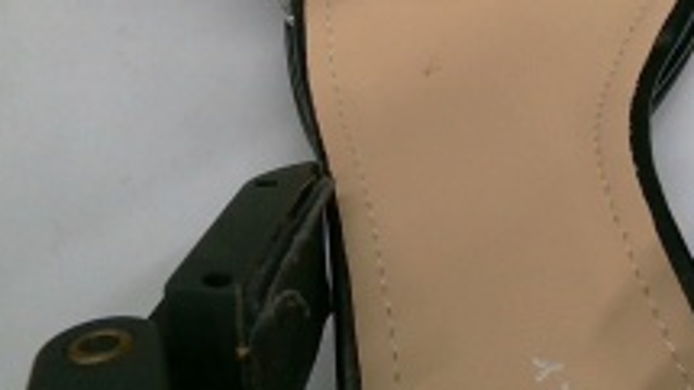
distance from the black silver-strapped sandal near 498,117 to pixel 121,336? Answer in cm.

It comes to 6.7 centimeters.

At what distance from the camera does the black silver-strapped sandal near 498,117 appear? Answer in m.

Somewhere near 0.111 meters.

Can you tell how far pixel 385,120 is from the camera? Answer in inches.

I'd estimate 4.5 inches.

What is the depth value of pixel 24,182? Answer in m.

It's roughly 0.143 meters from the lens.

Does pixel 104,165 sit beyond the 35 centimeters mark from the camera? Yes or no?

No.

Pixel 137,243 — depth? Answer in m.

About 0.136 meters.

